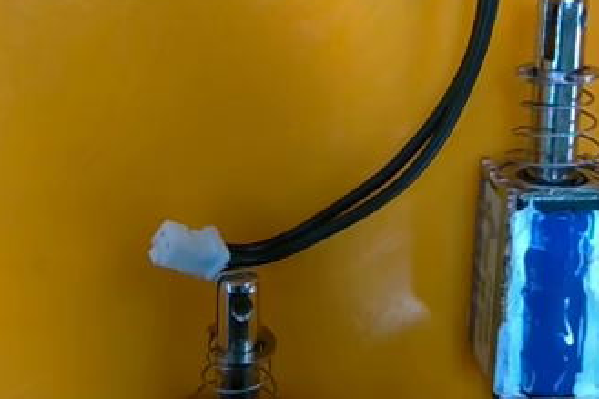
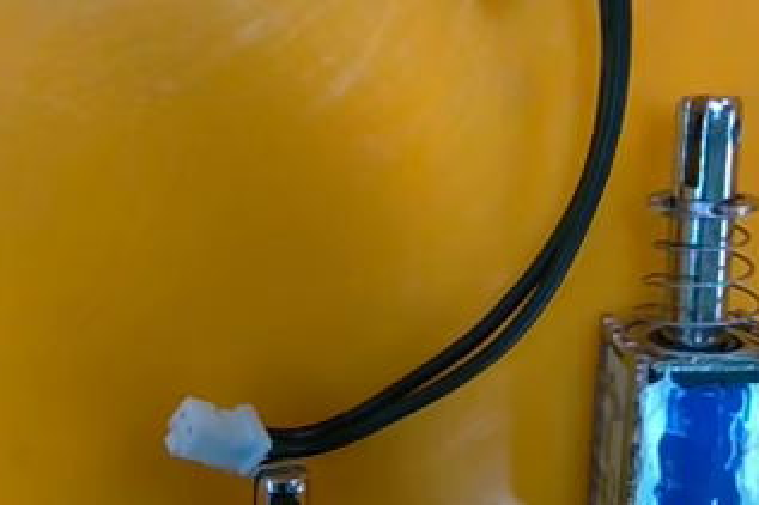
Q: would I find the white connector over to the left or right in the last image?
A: left
